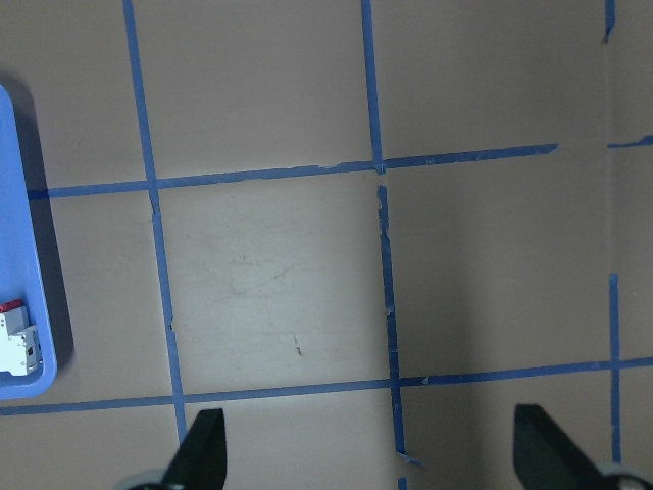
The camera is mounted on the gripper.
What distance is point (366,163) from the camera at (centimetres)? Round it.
49 centimetres
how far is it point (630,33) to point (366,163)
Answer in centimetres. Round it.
30 centimetres
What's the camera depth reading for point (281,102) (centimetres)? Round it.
49 centimetres
